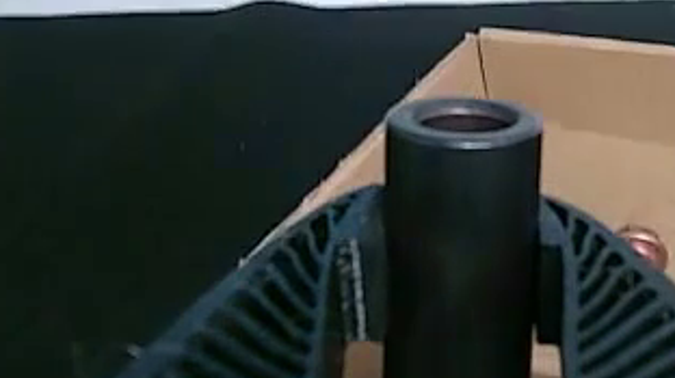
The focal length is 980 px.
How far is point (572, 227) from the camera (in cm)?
12.6
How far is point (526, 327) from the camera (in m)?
0.126
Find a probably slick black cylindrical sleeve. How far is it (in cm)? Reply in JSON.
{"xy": [459, 163], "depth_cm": 11.8}
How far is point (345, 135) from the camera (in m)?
0.432
